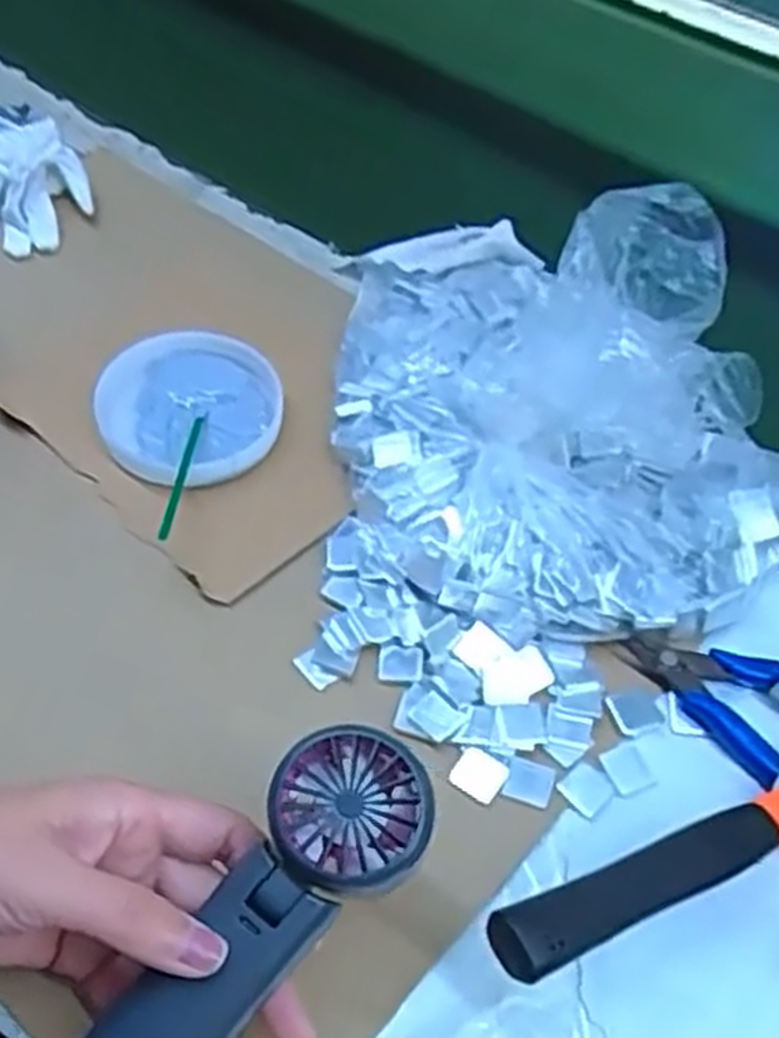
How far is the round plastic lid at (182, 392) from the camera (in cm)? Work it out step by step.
Edges: (91, 408), (284, 408)
Actual size: about 10.6 cm
Size in the image = 284 - 91 = 193 px
Focal length: about 990 px
Depth = focal length * actual size / size in the image = 990 * 10.6 / 193 = 54.4 cm
